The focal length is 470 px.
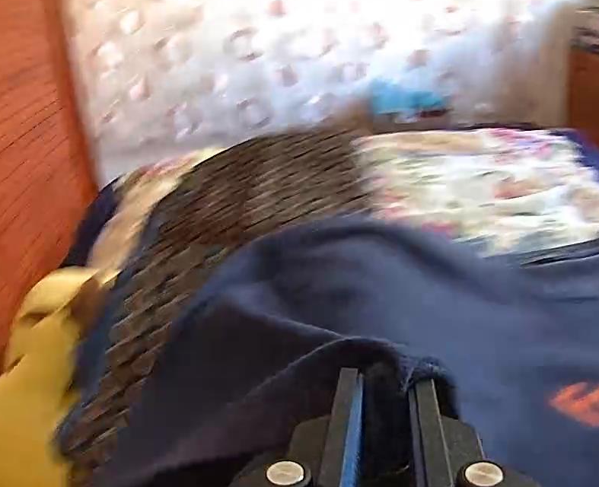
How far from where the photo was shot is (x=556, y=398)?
0.24 m

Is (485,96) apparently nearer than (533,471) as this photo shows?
No

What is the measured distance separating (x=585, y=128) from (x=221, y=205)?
7.169ft

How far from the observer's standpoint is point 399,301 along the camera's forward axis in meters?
0.26

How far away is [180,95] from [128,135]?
1.034 ft

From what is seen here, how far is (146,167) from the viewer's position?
4.539ft

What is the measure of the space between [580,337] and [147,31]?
80.70 inches

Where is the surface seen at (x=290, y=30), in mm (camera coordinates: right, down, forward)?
(-69, -915, 1896)

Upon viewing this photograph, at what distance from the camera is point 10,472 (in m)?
0.29

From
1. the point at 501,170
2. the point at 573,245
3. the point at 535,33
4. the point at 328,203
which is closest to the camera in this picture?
the point at 328,203

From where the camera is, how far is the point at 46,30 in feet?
2.98

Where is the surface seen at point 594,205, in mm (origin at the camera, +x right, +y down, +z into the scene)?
(702, -101, 975)

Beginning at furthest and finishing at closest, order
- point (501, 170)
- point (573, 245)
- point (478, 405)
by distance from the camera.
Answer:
point (501, 170), point (573, 245), point (478, 405)

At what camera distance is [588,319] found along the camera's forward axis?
0.971 feet

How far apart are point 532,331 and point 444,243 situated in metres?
0.09

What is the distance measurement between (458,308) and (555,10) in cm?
222.8

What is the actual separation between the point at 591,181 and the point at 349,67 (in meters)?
1.23

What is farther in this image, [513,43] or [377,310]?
[513,43]

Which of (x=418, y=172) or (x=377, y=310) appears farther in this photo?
(x=418, y=172)

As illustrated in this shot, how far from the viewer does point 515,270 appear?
0.34m

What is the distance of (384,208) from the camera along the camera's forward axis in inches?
41.91

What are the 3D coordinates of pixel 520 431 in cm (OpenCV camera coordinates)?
(11.9, 10.4, 22.4)

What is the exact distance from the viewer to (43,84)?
2.994ft
